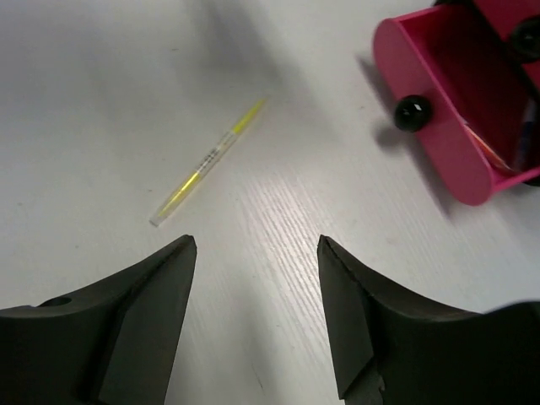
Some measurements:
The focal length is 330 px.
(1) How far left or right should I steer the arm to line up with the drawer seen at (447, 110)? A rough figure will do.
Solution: Right 14cm.
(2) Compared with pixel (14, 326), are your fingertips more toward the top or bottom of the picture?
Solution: Top.
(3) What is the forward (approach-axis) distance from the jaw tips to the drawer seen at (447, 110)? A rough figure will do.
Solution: 14cm.
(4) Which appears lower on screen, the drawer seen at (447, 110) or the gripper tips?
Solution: The gripper tips.
